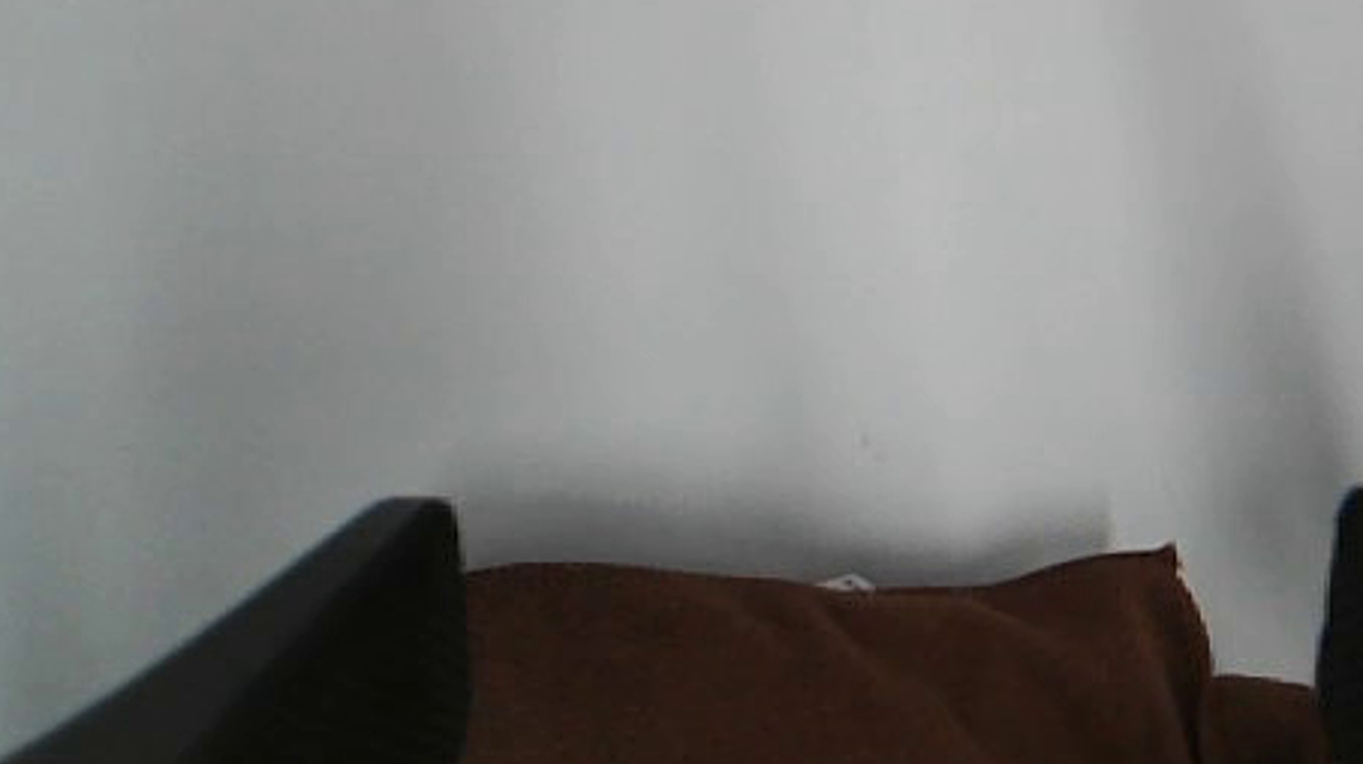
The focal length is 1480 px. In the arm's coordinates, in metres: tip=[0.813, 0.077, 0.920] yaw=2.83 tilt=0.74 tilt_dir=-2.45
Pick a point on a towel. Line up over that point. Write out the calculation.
Towel: pixel (840, 753)
Spot straight below the gripper: (421, 581)
Offset right in the image ~ 0.066 m
Offset up in the image ~ -0.029 m
Image right, in the arm's axes = (cos(yaw), sin(yaw)) = (cos(2.83), sin(2.83)) = (-0.952, 0.307)
Image up, in the arm's axes = (-sin(yaw), cos(yaw)) = (-0.307, -0.952)
Move = offset right * image right + offset up * image up = 0.066 * (-0.952, 0.307) + (-0.029) * (-0.307, -0.952) = (-0.054, 0.048) m
Target = tip + move = (0.813, 0.077) + (-0.054, 0.048) = (0.759, 0.125) m
Length of the move = sqrt((-0.054)**2 + 0.048**2) = 0.072 m
Already lined up (within 0.02 m)? 0.072 >= 0.02, so no
